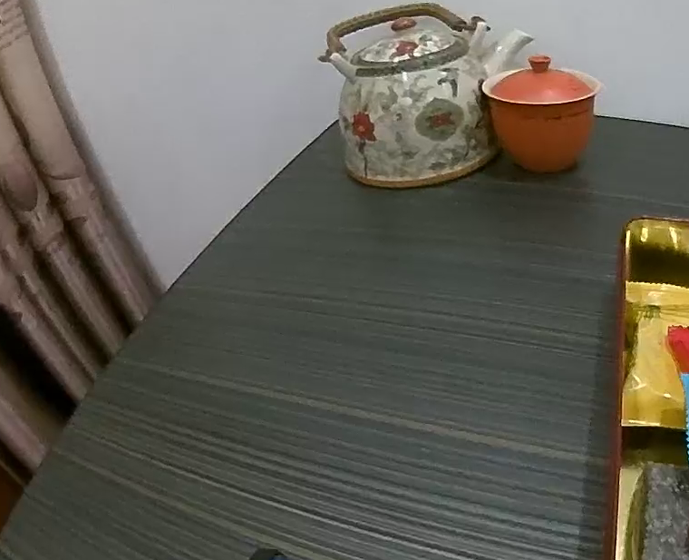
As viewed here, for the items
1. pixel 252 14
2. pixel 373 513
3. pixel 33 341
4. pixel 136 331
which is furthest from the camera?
pixel 33 341

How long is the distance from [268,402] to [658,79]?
0.432 metres

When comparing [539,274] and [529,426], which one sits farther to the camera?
[539,274]

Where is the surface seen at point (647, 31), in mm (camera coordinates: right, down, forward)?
(248, -239, 416)

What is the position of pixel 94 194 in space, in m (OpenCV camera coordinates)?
(-0.432, -0.161, 0.889)

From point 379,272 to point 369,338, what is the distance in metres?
0.061

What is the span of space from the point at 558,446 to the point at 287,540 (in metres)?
0.129

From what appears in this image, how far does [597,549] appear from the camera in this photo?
0.183 meters

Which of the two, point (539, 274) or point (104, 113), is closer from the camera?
point (539, 274)

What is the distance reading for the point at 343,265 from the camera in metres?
0.379

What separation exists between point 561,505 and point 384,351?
0.130 m

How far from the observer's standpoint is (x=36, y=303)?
81.9 centimetres

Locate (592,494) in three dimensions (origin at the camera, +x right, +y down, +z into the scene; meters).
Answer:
(0.101, 0.087, 0.202)

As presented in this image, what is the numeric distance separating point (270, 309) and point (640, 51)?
0.388 m

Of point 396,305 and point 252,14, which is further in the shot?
point 252,14

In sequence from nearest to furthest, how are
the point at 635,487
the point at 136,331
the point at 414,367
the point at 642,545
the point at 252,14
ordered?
the point at 642,545, the point at 635,487, the point at 414,367, the point at 136,331, the point at 252,14

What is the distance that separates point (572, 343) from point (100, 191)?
2.804 ft

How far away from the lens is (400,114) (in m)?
0.407

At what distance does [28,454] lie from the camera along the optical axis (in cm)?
79.1

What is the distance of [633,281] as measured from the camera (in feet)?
0.888

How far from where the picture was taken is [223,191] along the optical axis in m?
0.800

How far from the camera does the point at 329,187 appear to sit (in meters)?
0.476

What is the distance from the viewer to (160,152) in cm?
80.6
